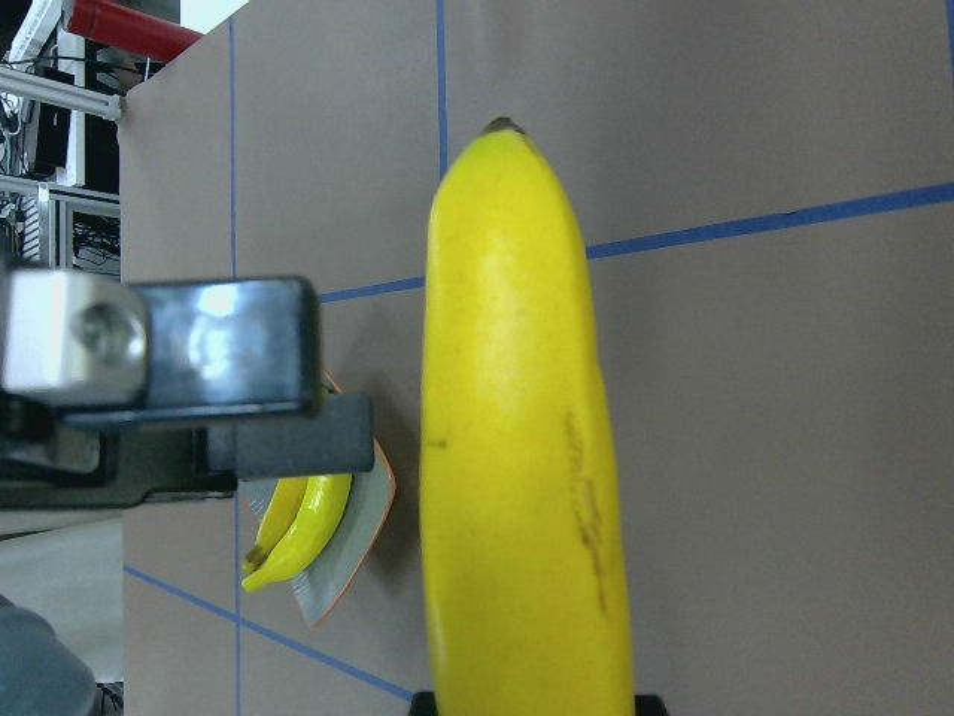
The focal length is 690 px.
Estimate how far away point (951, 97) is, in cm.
37.1
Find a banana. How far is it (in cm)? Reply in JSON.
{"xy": [522, 540], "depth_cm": 12.0}
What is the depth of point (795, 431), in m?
0.42
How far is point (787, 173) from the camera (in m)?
0.43
